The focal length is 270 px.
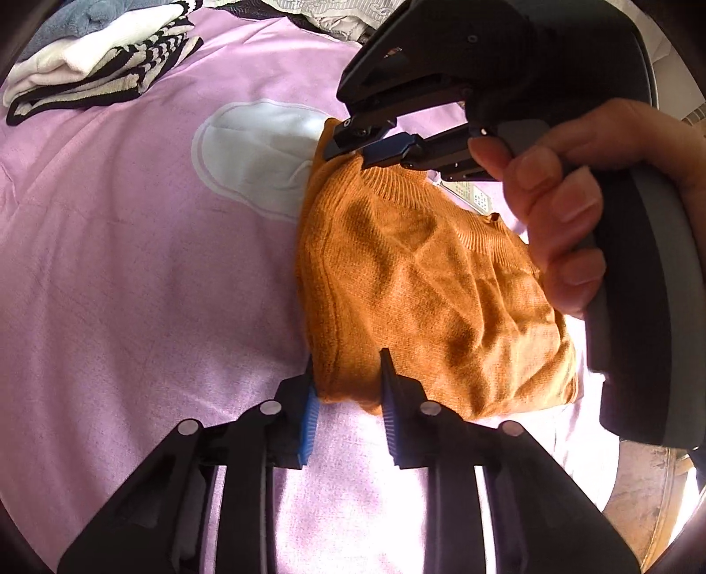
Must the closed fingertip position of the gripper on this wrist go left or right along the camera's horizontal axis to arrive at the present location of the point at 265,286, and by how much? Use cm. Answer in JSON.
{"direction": "left", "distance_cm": 4.2}

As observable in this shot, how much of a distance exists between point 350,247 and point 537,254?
0.089 meters

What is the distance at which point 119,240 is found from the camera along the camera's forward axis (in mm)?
103

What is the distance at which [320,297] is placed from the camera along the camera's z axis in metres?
0.114

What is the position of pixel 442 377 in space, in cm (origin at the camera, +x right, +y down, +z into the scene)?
(5.3, 4.9, 14.3)

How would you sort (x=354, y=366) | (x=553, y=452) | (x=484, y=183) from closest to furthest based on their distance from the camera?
1. (x=354, y=366)
2. (x=553, y=452)
3. (x=484, y=183)

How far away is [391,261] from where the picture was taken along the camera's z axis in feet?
0.468

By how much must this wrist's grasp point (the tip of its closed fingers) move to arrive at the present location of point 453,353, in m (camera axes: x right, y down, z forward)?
(0.063, 0.003, 0.021)

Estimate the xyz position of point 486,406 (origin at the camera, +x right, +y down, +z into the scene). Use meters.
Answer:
(0.088, 0.074, 0.147)

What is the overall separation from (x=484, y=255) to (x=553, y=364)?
0.120m

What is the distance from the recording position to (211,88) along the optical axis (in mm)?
187

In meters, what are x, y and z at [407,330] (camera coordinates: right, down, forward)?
(0.031, 0.021, 0.142)

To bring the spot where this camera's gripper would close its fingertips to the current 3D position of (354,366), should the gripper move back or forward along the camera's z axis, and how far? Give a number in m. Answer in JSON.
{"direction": "back", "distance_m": 0.026}

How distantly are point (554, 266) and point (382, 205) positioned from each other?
0.407ft

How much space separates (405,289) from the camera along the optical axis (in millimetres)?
146

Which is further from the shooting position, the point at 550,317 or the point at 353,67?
the point at 550,317

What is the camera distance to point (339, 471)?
10.8cm

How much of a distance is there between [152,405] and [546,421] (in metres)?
0.298

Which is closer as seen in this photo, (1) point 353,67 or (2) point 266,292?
(1) point 353,67

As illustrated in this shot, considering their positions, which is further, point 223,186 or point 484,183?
point 484,183

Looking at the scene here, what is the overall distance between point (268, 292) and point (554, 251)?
12.3 centimetres

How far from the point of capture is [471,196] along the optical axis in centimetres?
28.6

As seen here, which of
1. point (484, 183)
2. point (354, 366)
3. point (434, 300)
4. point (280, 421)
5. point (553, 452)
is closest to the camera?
point (280, 421)

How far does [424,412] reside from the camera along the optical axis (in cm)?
7.3

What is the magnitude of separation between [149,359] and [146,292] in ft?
0.106

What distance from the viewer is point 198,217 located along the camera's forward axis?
0.131 meters

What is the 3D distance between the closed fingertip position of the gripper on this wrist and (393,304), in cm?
3.7
